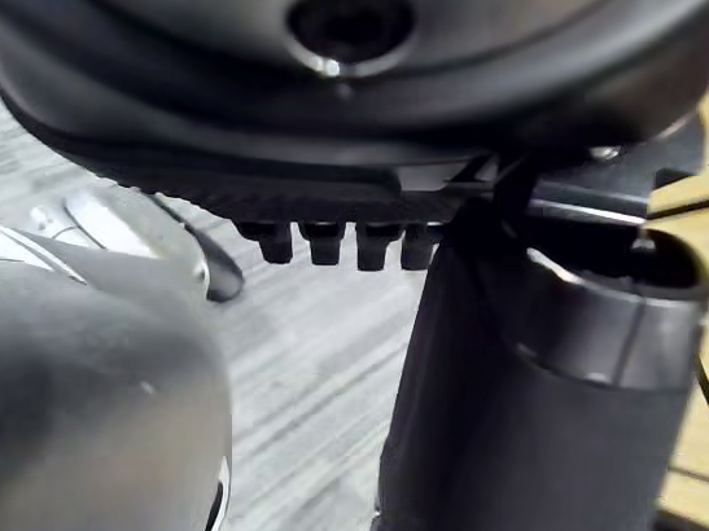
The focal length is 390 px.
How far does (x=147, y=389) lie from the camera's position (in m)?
0.15

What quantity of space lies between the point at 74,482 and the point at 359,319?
55.0cm

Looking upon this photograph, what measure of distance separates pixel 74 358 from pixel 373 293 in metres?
0.55

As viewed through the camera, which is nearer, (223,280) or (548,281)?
(548,281)

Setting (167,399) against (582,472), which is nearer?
(582,472)

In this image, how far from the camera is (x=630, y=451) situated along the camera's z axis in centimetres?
4.8

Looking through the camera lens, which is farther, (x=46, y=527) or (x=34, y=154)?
(x=34, y=154)

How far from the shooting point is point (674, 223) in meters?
0.49

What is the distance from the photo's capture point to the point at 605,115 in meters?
0.05

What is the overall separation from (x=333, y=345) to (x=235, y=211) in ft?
1.85

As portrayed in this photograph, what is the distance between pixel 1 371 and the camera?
0.11 m

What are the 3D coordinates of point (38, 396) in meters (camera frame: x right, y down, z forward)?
(-0.097, 0.040, 0.115)

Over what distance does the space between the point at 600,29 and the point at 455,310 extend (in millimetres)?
35

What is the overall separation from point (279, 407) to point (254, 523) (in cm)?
17.6

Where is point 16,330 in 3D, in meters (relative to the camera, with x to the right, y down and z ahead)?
(-0.111, 0.022, 0.124)

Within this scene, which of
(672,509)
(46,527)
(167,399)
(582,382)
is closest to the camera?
(582,382)

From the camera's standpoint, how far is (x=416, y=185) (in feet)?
0.21

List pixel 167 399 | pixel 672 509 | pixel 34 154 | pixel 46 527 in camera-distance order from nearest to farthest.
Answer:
pixel 46 527, pixel 167 399, pixel 34 154, pixel 672 509

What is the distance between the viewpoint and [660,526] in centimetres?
71.5

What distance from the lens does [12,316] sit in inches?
5.04

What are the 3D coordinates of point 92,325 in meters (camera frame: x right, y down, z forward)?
(-0.106, 0.025, 0.154)

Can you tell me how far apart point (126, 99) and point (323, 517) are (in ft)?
2.29

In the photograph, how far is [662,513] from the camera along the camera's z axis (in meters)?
0.71
